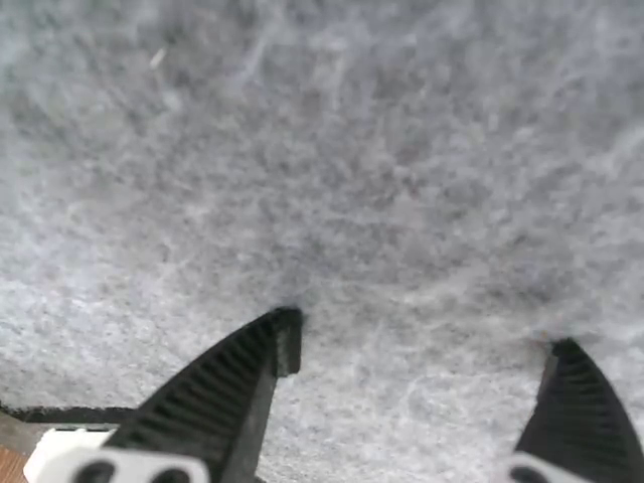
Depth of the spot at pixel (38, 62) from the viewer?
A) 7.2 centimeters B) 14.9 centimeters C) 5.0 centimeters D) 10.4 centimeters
A)
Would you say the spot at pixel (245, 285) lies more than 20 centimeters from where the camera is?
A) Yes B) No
B)
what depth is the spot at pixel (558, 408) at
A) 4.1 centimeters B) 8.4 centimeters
B)
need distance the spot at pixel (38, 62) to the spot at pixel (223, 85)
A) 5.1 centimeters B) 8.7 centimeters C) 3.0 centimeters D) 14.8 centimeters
C)
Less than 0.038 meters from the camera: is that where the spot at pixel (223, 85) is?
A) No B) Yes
A)
